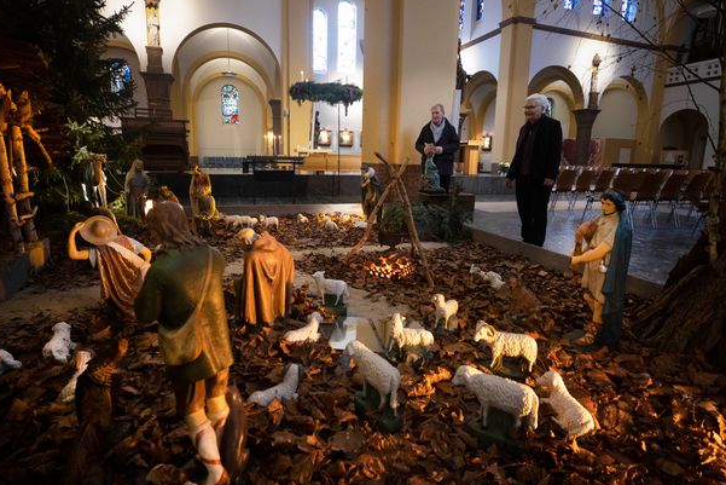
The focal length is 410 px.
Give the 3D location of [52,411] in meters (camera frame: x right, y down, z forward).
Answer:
(-1.74, 0.95, 2.32)

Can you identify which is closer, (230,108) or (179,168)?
(179,168)

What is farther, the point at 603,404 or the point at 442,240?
the point at 442,240

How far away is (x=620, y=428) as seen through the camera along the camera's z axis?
2.37m

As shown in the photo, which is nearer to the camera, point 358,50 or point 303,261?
point 303,261

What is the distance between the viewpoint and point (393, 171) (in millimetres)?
4932

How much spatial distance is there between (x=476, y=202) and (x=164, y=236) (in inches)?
433

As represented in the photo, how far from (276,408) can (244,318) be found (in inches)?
44.8

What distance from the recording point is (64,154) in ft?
18.4

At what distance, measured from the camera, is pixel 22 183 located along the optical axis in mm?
4453

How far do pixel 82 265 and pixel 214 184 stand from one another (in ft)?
19.8

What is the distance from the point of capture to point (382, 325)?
3625mm

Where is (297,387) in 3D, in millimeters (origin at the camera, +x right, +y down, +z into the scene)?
(-415, 921, 2616)

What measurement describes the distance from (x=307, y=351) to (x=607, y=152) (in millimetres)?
25605

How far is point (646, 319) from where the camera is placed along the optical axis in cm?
339

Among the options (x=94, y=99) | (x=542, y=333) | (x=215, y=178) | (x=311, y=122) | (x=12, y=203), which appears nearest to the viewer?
(x=542, y=333)

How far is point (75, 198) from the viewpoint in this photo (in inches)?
240

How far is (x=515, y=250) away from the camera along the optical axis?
20.3ft

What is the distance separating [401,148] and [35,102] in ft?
20.2

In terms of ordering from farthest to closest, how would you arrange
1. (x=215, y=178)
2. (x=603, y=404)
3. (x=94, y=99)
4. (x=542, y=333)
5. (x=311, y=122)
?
(x=311, y=122), (x=215, y=178), (x=94, y=99), (x=542, y=333), (x=603, y=404)

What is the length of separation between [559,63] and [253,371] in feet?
71.6

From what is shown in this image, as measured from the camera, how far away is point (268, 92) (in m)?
23.9

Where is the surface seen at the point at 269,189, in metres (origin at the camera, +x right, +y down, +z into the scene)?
(-2.54, -1.46, 11.07)
